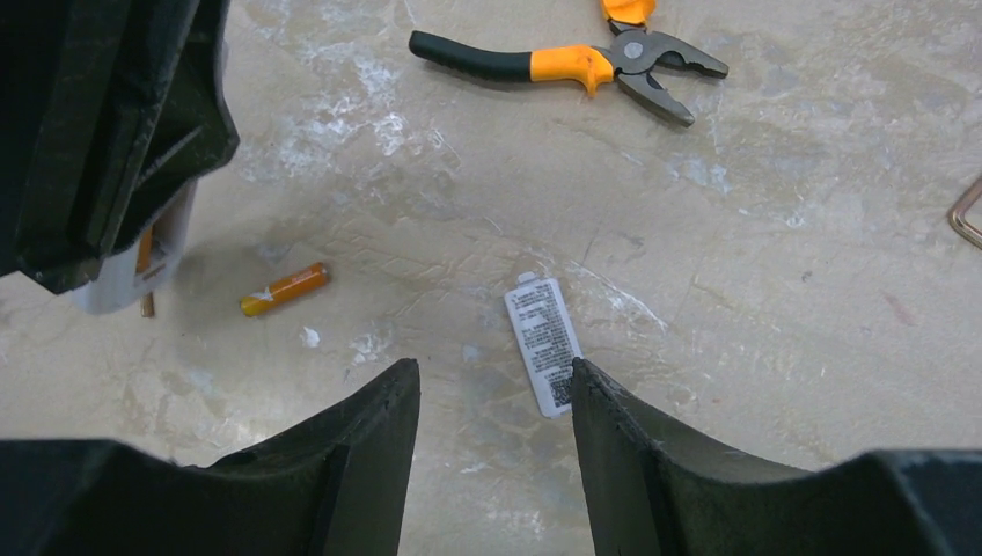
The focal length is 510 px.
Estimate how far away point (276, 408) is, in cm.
23.3
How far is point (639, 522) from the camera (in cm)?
7.6
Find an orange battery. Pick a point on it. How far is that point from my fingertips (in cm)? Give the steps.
Where the fingertips would meet: pixel (493, 374), depth ≈ 14.8 cm
Orange battery: pixel (312, 278), depth ≈ 23.5 cm
Ahead = object depth − fingertip depth = 23.5 − 14.8 = 8.7 cm
Right of the fingertips ≈ -8.6 cm
Down from the fingertips ≈ -2.9 cm
Total distance = √(ahead² + right² + down²) = √(8.7² + (-8.6)² + (-2.9)²) = 12.6 cm
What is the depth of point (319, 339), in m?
0.235
